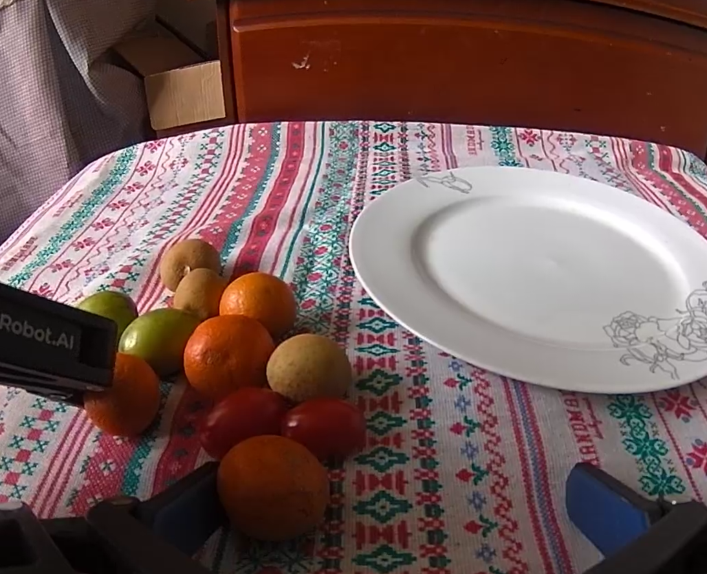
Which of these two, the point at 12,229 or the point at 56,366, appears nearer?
the point at 56,366

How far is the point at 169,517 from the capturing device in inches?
3.78

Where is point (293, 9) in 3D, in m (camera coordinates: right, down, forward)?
(-0.053, -0.230, 0.378)

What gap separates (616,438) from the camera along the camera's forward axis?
156 millimetres

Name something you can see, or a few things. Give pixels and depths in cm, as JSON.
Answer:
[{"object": "orange", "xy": [273, 485], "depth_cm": 12.5}, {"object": "wooden cabinet", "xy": [474, 58], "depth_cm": 38.4}, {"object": "empty white plate", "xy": [550, 271], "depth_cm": 24.4}]

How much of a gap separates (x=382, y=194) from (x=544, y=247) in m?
0.097

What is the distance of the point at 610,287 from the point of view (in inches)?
9.10

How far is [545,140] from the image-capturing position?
397 mm

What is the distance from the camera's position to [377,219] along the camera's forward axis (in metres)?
0.273

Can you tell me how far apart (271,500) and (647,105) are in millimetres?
438

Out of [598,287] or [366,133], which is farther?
[366,133]

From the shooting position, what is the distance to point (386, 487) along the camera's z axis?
0.488ft

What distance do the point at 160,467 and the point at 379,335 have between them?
0.338 ft

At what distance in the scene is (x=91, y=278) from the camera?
0.266 meters

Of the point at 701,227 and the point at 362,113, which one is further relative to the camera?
the point at 362,113

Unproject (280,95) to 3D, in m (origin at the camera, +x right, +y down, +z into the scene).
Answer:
(-0.065, -0.167, 0.423)

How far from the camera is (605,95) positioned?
38.3 cm

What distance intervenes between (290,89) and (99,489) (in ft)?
1.180
